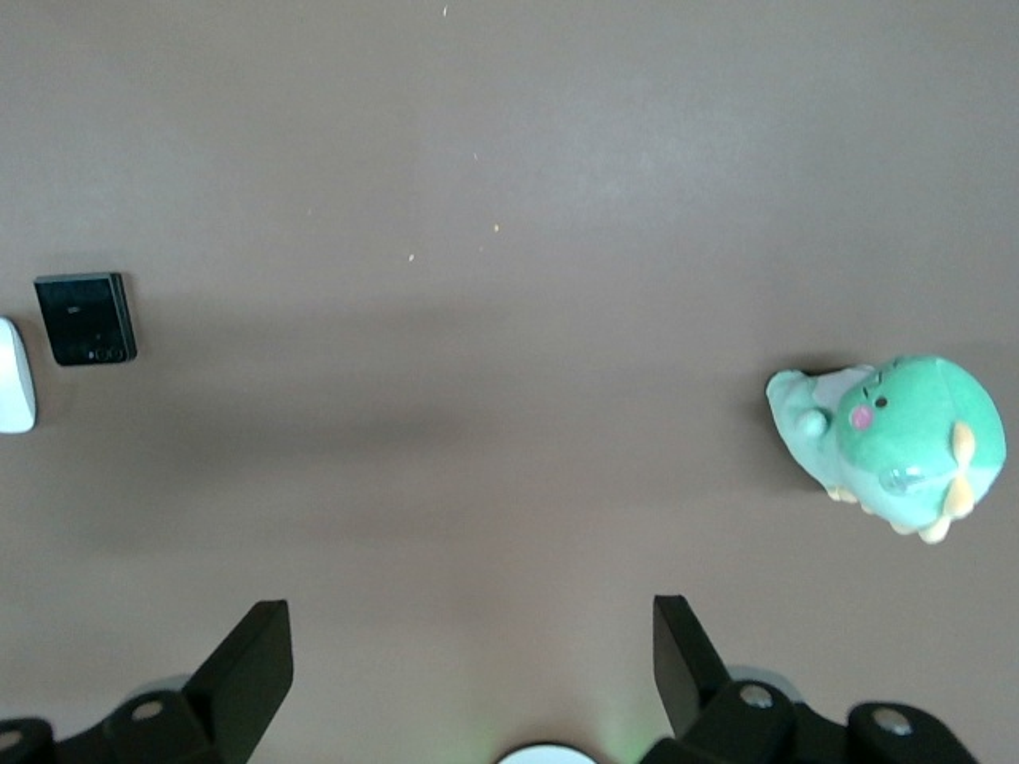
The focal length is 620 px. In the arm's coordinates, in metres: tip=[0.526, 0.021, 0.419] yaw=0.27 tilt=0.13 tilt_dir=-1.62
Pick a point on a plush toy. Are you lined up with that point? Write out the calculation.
Plush toy: pixel (900, 438)
Spot straight below the gripper: (515, 341)
Error right in the image ~ 0.270 m
Error up in the image ~ -0.044 m
Image right, in the arm's axes = (cos(yaw), sin(yaw)) = (cos(0.27), sin(0.27)) = (0.964, 0.267)
Image up, in the arm's axes = (-sin(yaw), cos(yaw)) = (-0.267, 0.964)
Move = error right * image right + error up * image up = 0.270 * (0.964, 0.267) + (-0.044) * (-0.267, 0.964) = (0.272, 0.030) m
Goal = tip + move = (0.526, 0.021) + (0.272, 0.030) = (0.798, 0.051) m
Length of the move = sqrt(0.272**2 + 0.030**2) = 0.274 m
Lined up (within 0.02 m)? 0.274 >= 0.02, so no
